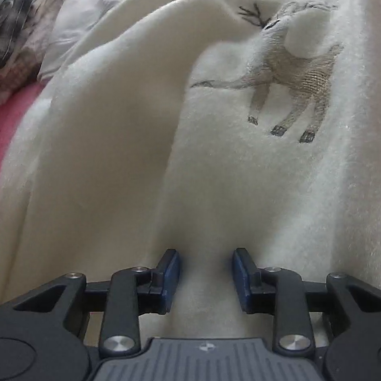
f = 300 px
the cream sweater seen at (291, 158) or the stitched deer seen at (294, 78) farther away: stitched deer
pixel (139, 129) or pixel (333, 296) farther away: pixel (139, 129)
pixel (182, 149) or pixel (371, 221) farther away: pixel (182, 149)
pixel (252, 210) or pixel (307, 45) farther away: pixel (307, 45)
pixel (257, 142) depth value (inches): 6.2
distance between the stitched deer seen at (294, 78) and the cream sweater seen at (291, 158) (inches): 2.7
est. distance pixel (307, 45) to pixel (252, 210) (inches): 5.5
pixel (182, 149) to pixel (371, 221) straight line (inches): 4.0
